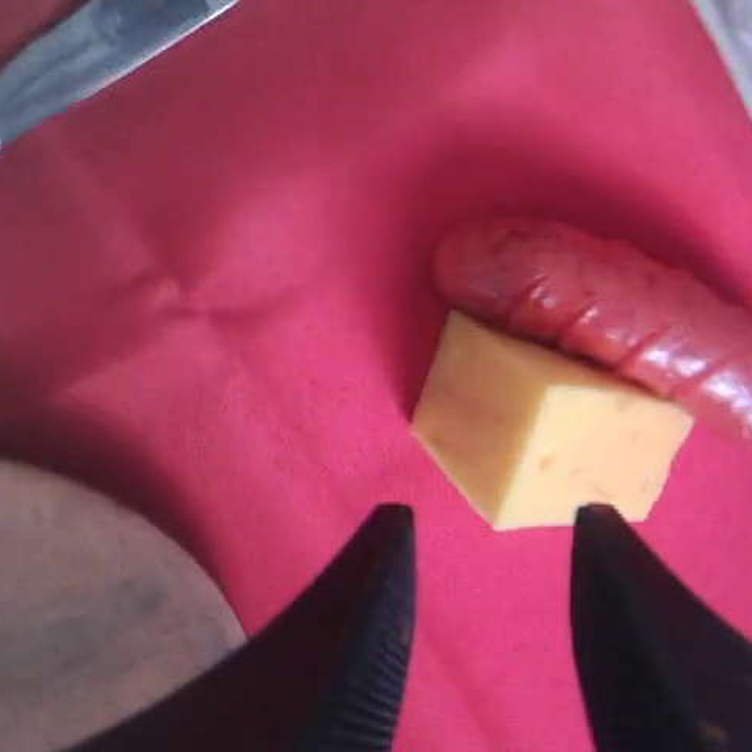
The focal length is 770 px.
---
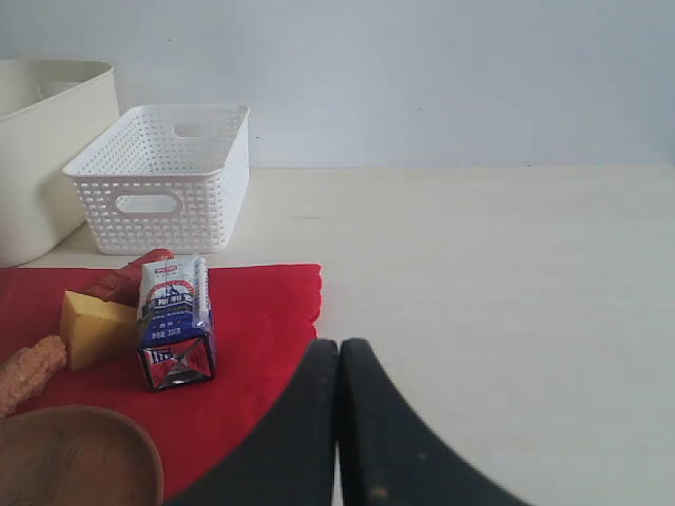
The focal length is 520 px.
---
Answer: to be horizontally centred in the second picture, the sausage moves right.
